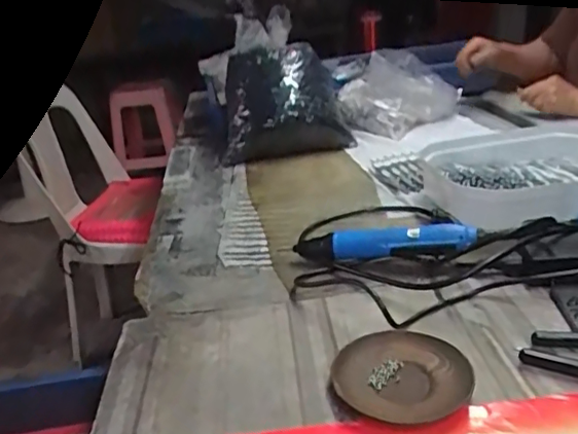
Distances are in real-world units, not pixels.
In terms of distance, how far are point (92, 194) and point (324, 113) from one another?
36.56 inches

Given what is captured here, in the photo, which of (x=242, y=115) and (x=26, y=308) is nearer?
(x=242, y=115)

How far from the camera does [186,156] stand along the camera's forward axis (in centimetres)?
119.4

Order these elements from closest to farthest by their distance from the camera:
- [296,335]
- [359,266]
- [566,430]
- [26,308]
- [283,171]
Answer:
[566,430]
[296,335]
[359,266]
[283,171]
[26,308]

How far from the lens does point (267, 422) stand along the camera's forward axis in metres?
0.481

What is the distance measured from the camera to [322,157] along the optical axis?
112.5 cm

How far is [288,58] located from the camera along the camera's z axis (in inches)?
47.01

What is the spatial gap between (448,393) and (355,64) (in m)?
1.362

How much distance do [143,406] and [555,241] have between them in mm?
469

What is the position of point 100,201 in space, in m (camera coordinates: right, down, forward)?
(-0.561, -0.047, 1.715)

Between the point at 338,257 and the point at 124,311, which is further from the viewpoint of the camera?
the point at 124,311

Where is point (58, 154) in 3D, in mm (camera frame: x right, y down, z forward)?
(-663, -179, 1654)

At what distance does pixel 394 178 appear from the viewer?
959 mm

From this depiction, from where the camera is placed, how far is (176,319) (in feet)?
2.075

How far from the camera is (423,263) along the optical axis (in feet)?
2.256

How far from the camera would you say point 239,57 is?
1.212 m

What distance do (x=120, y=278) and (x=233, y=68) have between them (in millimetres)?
900

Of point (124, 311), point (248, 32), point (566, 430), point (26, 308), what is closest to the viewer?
point (566, 430)

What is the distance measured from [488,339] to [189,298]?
33.3 centimetres

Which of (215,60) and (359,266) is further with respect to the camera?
(215,60)

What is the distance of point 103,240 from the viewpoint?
144.8 cm

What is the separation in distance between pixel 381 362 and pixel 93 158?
4.779 feet

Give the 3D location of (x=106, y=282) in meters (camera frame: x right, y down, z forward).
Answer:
(-0.584, 0.209, 1.844)
